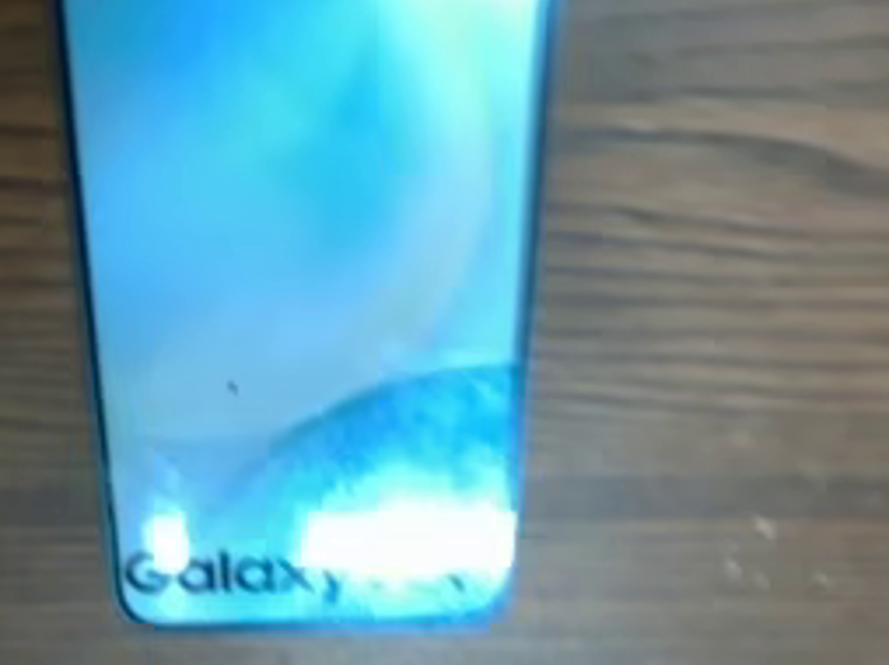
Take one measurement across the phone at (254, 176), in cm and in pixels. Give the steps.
Actual span ≈ 7.4 cm
Edges: (75, 176), (537, 176)
Span in pixels = 537 - 75 = 462 px
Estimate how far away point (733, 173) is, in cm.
19.4
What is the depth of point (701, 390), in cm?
21.2
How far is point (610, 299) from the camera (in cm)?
20.3
